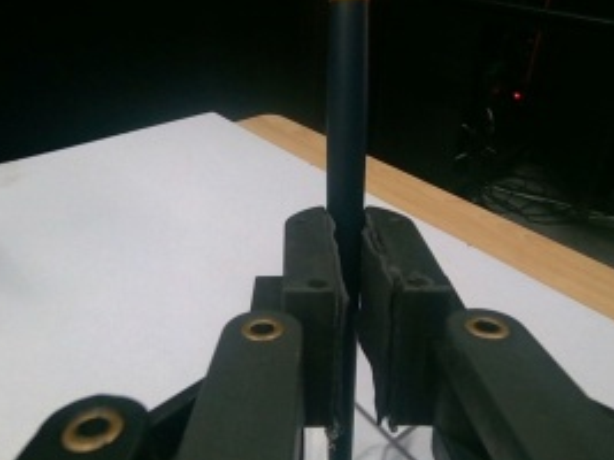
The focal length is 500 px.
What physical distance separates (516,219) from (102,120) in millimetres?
1343

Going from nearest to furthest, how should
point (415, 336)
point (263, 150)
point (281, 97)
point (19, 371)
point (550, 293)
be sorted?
point (415, 336) → point (19, 371) → point (550, 293) → point (263, 150) → point (281, 97)

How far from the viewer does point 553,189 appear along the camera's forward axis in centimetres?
188.9

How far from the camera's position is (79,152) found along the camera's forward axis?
547mm

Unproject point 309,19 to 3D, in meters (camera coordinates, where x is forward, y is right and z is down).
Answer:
(1.415, 0.006, -0.603)

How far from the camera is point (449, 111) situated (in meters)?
1.59

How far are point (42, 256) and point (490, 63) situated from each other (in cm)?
168.9

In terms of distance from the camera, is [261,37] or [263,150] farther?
[261,37]

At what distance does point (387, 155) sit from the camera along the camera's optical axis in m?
1.79

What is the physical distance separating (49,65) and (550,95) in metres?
1.64

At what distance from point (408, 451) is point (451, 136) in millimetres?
1487

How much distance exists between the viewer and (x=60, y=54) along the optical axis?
0.91 metres

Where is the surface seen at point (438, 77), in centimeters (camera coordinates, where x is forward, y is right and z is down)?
(156.1, 41.1, -48.1)

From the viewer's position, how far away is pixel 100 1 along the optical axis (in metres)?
0.93

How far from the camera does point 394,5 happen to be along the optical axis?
60.40 inches

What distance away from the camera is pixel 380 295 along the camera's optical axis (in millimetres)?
84

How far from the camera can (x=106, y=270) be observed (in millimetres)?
382

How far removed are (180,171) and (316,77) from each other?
108.4 centimetres

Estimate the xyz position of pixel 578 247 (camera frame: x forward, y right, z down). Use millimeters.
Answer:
(1586, 859, 54)

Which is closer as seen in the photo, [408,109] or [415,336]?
[415,336]

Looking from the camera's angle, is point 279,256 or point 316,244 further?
point 279,256

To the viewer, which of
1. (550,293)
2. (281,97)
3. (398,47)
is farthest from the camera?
(398,47)

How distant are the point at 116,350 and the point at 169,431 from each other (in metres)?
0.28
